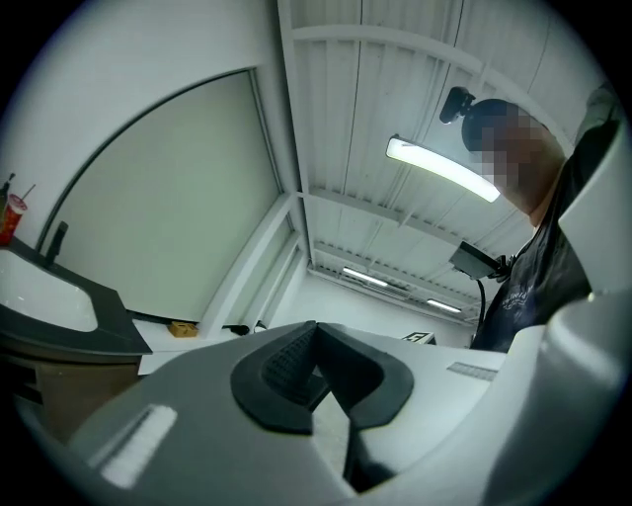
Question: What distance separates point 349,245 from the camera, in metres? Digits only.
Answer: 3.250

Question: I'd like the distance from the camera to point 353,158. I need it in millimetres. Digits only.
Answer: 1536

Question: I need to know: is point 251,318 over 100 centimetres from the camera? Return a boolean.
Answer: True

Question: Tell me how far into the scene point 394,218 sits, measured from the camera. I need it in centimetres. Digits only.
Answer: 187.7

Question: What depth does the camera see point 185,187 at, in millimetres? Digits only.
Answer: 794

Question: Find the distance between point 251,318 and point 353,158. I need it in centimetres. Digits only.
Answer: 271.2

